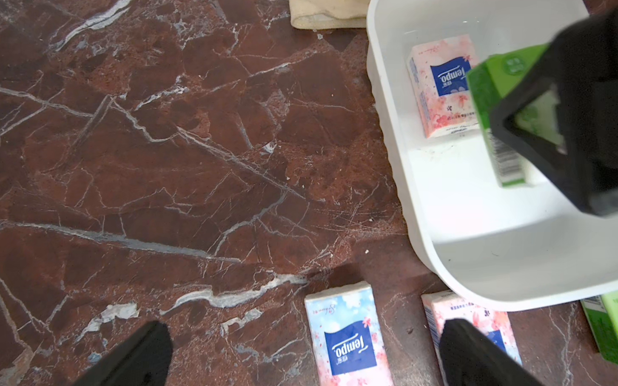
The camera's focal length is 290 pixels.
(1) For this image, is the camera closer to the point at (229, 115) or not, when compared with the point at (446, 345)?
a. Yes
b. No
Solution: b
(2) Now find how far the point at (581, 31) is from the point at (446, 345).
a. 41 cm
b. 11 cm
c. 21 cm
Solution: b
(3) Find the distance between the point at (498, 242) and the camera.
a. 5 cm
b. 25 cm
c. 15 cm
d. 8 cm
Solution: b
